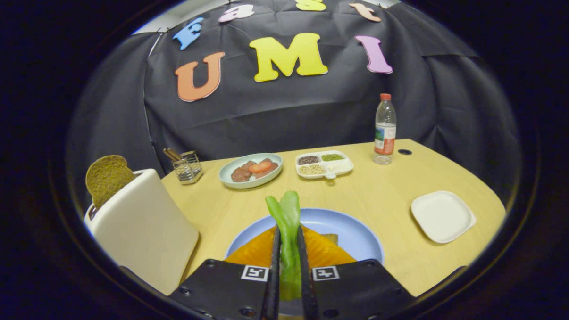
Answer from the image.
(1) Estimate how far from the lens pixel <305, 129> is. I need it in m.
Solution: roughly 0.707 m
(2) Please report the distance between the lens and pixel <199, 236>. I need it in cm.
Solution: roughly 21.8 cm
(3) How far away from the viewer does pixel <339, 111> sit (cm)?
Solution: roughly 66.1 cm
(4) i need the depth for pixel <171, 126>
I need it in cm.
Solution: roughly 67.1 cm
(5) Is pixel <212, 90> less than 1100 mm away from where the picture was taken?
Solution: yes
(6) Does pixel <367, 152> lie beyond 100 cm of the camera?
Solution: no
